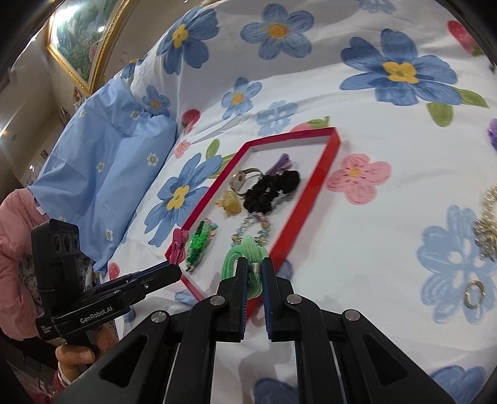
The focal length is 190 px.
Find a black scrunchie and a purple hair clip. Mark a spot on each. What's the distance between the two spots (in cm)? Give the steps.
Black scrunchie: at (259, 197), depth ≈ 27.3 cm
Purple hair clip: at (283, 163), depth ≈ 28.5 cm
Gap across the image ≈ 6.5 cm
Depth gap = 28.5 − 27.3 = 1.2 cm
Total distance = √(gap across the image² + depth gap²) = √(6.5² + 1.2²) = 6.6 cm
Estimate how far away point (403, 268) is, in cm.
12.1
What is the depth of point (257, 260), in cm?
12.7
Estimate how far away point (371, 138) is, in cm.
21.3
